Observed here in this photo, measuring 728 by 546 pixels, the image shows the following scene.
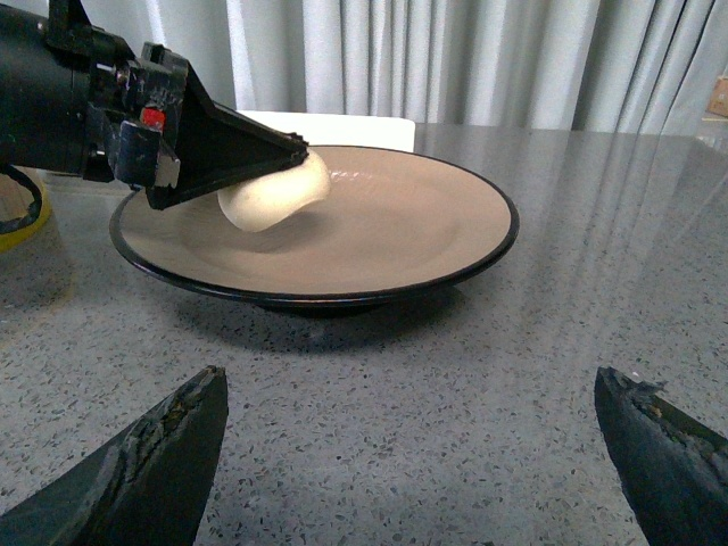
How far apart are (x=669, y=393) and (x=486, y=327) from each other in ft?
0.281

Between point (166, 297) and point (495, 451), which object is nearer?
point (495, 451)

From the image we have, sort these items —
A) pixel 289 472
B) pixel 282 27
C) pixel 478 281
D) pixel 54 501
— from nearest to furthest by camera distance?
pixel 54 501, pixel 289 472, pixel 478 281, pixel 282 27

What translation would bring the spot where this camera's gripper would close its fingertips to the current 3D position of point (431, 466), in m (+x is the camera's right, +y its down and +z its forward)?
(0.017, 0.046, 0.064)

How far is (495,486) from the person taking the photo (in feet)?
0.519

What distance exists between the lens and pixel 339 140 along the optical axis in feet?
1.888

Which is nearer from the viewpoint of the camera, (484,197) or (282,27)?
(484,197)

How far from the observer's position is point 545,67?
0.641m

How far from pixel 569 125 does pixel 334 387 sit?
24.73 inches

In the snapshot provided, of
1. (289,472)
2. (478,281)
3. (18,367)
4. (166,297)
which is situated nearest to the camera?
(289,472)

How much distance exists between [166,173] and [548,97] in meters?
0.625

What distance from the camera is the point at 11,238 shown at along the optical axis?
315 millimetres

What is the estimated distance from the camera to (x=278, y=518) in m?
0.147

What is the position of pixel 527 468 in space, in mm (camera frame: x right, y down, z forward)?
(59, 69, 165)

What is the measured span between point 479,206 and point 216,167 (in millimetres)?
149

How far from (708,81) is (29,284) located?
2.612ft

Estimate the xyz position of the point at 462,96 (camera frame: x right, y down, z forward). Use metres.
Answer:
(0.148, -0.276, 0.683)

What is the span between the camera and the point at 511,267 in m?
0.296

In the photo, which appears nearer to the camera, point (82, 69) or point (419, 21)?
point (82, 69)

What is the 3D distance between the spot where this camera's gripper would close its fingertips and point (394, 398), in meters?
0.098

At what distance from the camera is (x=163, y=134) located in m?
0.177

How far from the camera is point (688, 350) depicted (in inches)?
8.88

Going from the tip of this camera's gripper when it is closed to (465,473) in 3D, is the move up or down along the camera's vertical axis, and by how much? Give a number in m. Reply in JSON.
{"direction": "down", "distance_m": 0.048}

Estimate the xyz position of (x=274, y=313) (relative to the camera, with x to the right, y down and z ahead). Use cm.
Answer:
(-4.9, 1.9, 24.5)

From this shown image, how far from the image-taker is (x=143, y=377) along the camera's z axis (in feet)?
0.665

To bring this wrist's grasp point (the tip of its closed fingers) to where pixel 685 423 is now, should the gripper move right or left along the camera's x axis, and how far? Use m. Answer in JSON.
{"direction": "right", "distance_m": 0.049}

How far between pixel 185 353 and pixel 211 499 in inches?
3.28
